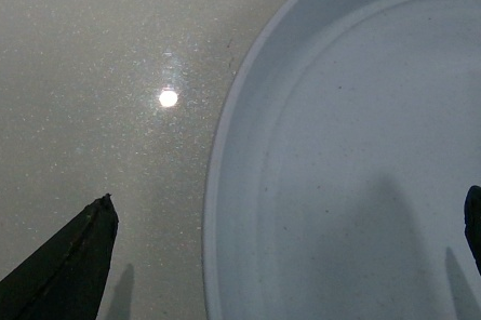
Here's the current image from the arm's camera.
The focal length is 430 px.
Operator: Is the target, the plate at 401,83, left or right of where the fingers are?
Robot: Right
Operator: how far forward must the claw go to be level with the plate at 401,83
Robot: 1.9 in
